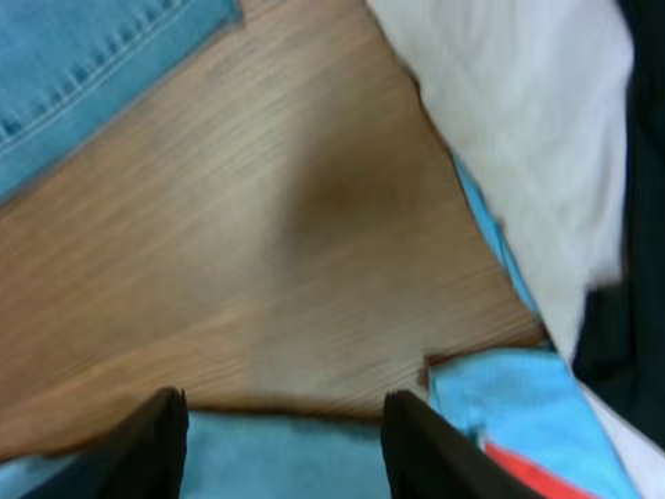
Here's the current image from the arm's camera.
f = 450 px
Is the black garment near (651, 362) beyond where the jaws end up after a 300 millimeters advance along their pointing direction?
no

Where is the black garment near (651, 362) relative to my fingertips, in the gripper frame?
18.5 centimeters right, 7.4 centimeters down, 11.0 centimeters forward

